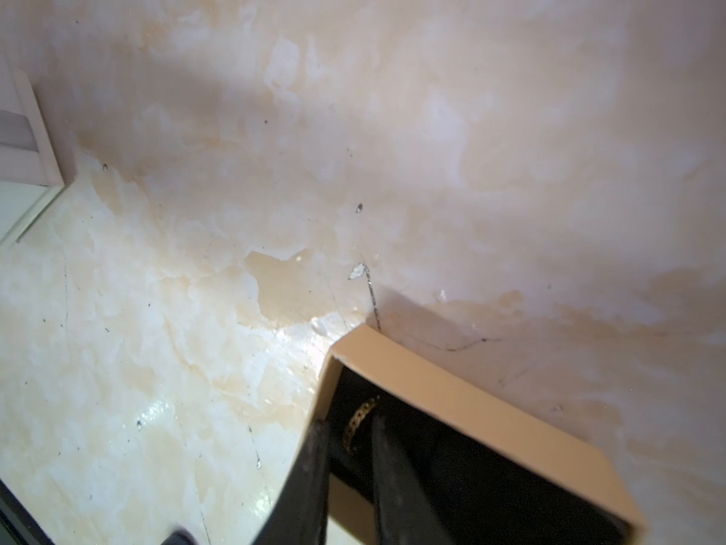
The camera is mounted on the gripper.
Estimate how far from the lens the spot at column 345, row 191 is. approximately 4.3in
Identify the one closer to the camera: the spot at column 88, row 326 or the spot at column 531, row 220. the spot at column 531, row 220
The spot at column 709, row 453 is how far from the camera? approximately 3.4in
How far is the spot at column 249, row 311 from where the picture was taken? approximately 5.1in
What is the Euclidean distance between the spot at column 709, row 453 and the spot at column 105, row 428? approximately 9.9in
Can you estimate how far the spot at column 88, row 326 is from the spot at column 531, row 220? approximately 8.7in
